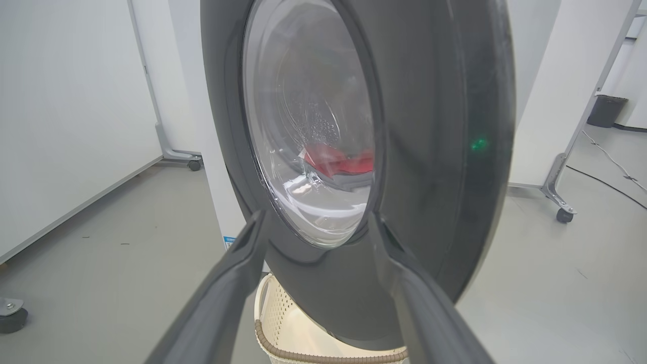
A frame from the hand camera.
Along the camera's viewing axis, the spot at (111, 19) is 34.6 inches out.
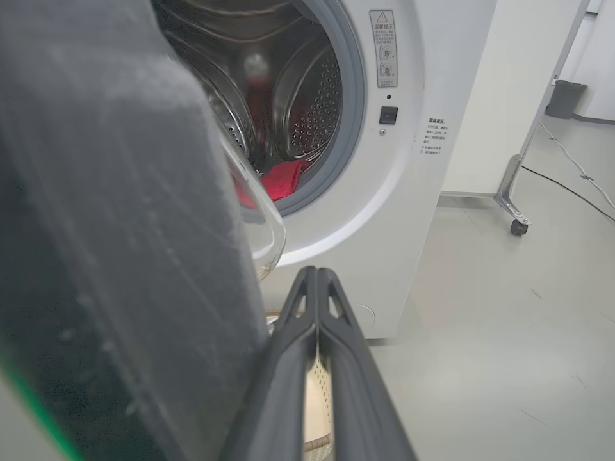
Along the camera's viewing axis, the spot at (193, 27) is 24.0 inches out.
